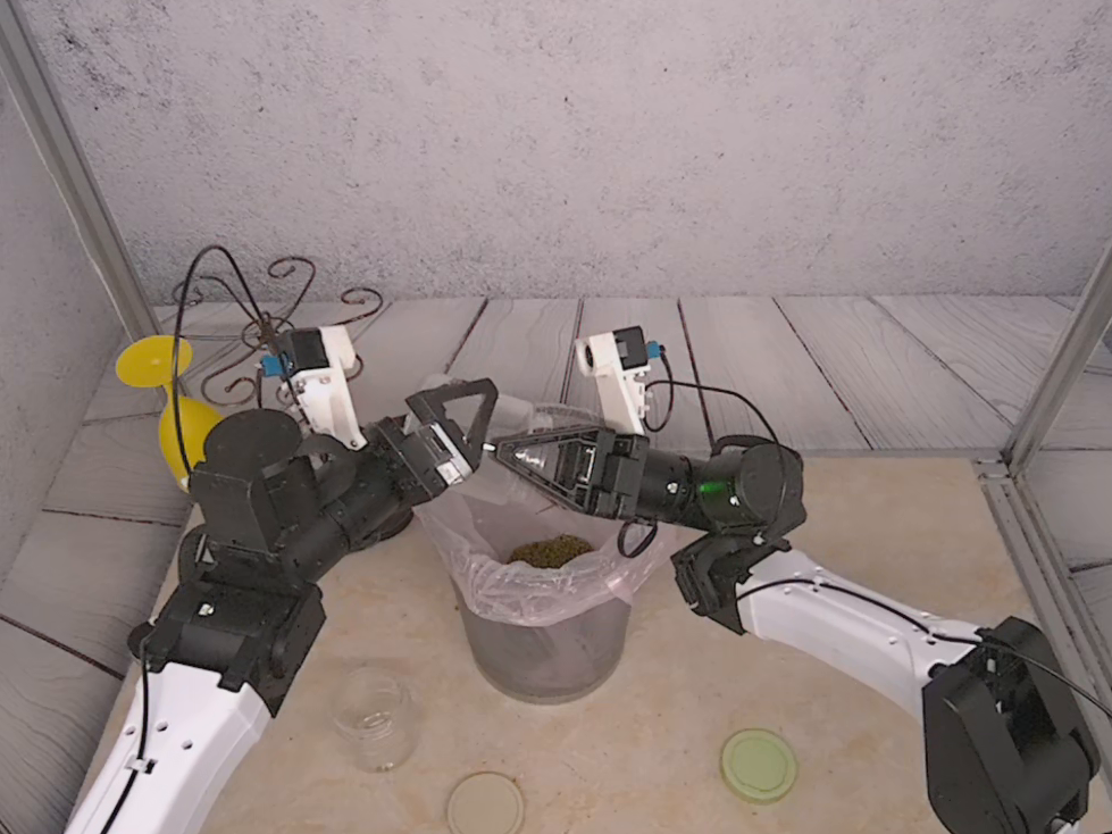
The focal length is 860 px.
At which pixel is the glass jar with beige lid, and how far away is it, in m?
(378, 730), 0.867 m
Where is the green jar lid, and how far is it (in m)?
(755, 762), 0.926 m
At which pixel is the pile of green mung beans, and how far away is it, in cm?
(563, 548), 102.8 cm
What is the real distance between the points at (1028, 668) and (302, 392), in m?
0.50
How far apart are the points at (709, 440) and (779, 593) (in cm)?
64.4
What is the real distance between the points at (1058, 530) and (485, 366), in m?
0.83
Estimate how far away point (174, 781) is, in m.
0.45
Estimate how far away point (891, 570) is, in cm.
111.7
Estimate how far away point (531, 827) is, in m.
0.89
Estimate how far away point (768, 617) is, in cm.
65.3
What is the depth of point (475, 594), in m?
0.79
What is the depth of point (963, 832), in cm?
54.8
